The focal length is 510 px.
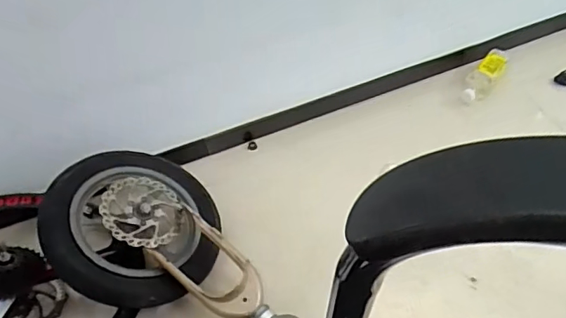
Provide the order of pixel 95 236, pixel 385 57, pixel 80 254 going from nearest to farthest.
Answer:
pixel 80 254 < pixel 95 236 < pixel 385 57

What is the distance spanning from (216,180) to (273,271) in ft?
0.752

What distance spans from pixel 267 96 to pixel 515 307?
647mm

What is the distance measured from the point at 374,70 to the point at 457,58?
223mm

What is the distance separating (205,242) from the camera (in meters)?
0.887

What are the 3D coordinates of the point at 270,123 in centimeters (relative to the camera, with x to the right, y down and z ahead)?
(-2.6, -7.7, 113.9)

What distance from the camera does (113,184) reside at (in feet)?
2.886

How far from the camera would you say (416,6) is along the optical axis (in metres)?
1.079

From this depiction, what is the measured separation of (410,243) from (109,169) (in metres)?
0.788

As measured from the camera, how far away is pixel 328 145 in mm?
1188

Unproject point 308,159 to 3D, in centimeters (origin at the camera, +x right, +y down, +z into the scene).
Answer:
(6.1, 0.2, 116.7)

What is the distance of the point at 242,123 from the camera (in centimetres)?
111.4

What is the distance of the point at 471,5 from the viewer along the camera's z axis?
112.4cm

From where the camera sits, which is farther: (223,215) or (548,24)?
(548,24)

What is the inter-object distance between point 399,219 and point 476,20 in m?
1.092

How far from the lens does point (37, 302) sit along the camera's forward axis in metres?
0.907

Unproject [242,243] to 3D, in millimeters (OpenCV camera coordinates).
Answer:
(-78, 169, 1011)

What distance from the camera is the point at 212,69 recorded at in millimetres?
920

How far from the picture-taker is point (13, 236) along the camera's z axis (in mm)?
1001

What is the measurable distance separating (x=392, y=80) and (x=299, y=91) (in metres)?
0.231

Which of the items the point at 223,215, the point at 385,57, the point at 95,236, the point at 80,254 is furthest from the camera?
the point at 385,57

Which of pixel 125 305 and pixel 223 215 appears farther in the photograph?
pixel 223 215

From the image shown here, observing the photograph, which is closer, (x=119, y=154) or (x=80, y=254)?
(x=80, y=254)
